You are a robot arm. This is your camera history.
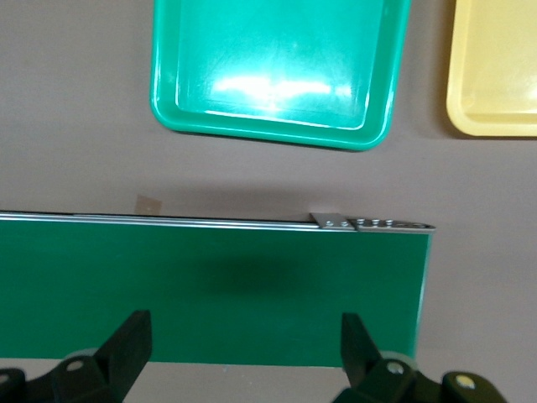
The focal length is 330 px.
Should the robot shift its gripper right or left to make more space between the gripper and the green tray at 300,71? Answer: left
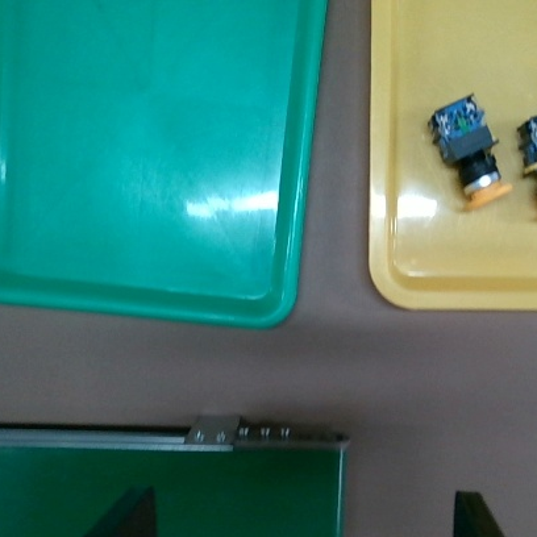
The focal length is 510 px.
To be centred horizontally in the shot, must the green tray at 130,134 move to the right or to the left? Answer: right
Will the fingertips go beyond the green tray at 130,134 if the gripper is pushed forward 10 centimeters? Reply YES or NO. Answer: NO
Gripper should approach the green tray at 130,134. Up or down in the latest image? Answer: up
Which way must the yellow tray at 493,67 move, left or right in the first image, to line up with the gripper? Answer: left
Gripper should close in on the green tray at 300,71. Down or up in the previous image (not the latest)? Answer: up
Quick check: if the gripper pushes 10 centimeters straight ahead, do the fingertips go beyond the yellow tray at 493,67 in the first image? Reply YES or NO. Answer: NO
